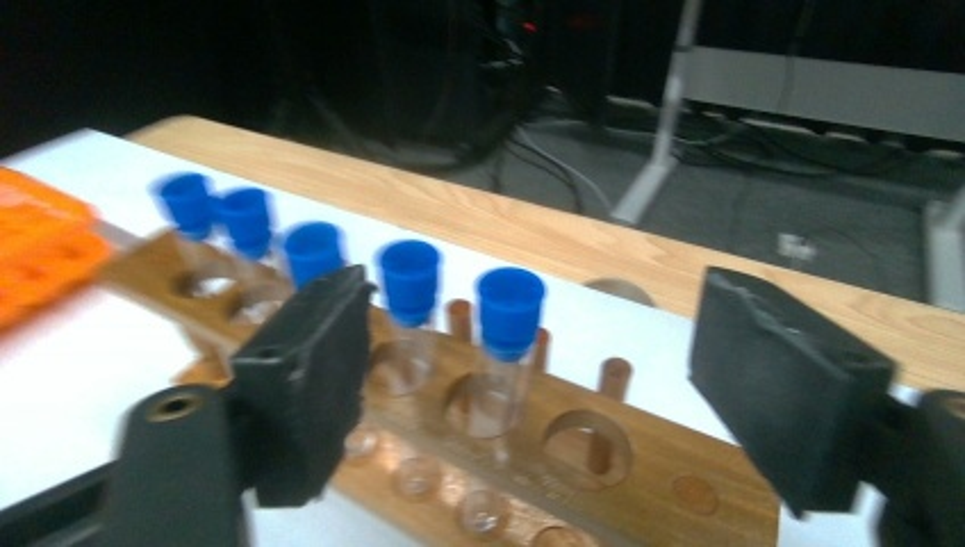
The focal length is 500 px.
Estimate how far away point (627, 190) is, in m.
1.56
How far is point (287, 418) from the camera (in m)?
0.07
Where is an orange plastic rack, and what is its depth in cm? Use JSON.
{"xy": [55, 251], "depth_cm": 29.7}
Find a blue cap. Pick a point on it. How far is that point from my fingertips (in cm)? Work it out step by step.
Where the fingertips would meet: at (520, 301), depth ≈ 11.2 cm
Blue cap: at (510, 290), depth ≈ 12.3 cm
Ahead = object depth − fingertip depth = 12.3 − 11.2 = 1.1 cm
Right of the fingertips ≈ -0.2 cm
Down from the fingertips ≈ -0.2 cm
Straight-line distance = √(ahead² + right² + down²) = √(1.1² + (-0.2)² + (-0.2)²) = 1.1 cm
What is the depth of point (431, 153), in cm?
168.4
